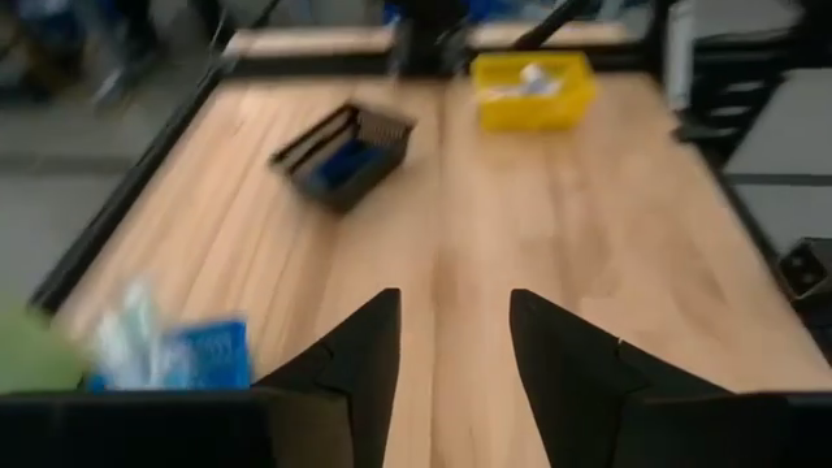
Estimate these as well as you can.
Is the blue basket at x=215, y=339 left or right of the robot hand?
left
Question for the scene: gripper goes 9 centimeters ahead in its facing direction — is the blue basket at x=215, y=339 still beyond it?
Yes
